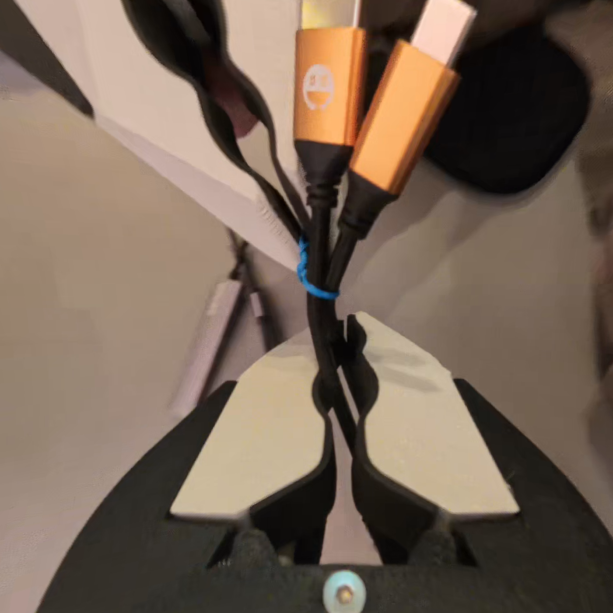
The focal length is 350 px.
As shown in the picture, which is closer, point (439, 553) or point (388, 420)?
point (439, 553)

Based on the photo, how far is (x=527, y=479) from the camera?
0.197 ft

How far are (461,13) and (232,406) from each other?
8.7 cm

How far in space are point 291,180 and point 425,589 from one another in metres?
0.081

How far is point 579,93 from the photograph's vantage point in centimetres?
25.9

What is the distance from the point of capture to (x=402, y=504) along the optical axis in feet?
0.195

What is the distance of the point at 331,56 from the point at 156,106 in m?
0.042

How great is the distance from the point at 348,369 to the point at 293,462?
0.048 metres

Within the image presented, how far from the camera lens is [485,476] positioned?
61 millimetres

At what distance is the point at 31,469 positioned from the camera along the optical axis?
270 mm

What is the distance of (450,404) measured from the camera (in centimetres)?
8.0

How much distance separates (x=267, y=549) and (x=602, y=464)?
0.898 feet

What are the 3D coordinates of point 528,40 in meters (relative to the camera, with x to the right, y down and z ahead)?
(0.168, -0.195, 0.273)

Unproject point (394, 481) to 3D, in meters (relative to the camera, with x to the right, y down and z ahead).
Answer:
(0.017, 0.034, 0.062)

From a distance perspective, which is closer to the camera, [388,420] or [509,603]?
[509,603]

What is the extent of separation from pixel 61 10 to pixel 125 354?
231 millimetres

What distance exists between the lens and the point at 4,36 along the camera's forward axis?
9.6cm

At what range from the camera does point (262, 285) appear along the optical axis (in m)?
0.280

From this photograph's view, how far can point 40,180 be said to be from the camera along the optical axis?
0.331 meters

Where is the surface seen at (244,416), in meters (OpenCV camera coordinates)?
(-0.014, 0.027, 0.082)
